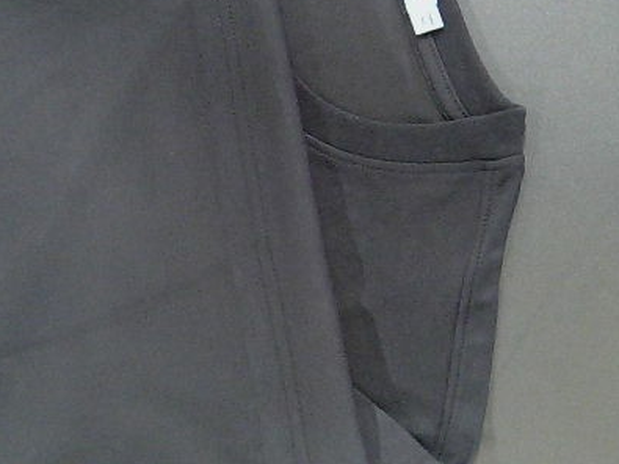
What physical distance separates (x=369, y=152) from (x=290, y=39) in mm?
64

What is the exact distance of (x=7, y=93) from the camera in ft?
1.216

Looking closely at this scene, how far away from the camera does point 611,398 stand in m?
0.273

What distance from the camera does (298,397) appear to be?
0.310 m

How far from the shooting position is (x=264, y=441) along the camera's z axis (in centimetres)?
31.4

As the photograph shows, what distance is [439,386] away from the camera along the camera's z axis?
293 millimetres

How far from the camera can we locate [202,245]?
0.330m

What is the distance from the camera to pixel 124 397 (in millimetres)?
336

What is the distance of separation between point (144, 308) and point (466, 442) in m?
0.154

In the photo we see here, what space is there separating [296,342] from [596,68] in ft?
0.540

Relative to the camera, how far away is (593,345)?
0.907ft

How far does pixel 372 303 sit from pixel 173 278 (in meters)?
0.095

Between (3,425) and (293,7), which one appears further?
(3,425)

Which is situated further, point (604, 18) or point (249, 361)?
point (249, 361)

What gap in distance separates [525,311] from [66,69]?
0.246m

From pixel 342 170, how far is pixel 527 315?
0.096 meters

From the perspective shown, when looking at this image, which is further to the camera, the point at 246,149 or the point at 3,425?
the point at 3,425

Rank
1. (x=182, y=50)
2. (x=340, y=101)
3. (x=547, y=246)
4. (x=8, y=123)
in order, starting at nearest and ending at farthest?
(x=547, y=246)
(x=340, y=101)
(x=182, y=50)
(x=8, y=123)

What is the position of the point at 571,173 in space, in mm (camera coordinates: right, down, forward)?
(102, -23, 283)

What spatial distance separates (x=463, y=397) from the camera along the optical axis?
0.289 m

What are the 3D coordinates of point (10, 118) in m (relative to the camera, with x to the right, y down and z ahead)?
(-0.154, -0.058, 0.369)

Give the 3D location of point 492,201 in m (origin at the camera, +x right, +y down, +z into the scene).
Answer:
(0.073, -0.012, 0.291)

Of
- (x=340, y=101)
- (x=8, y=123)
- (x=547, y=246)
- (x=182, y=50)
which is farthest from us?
(x=8, y=123)
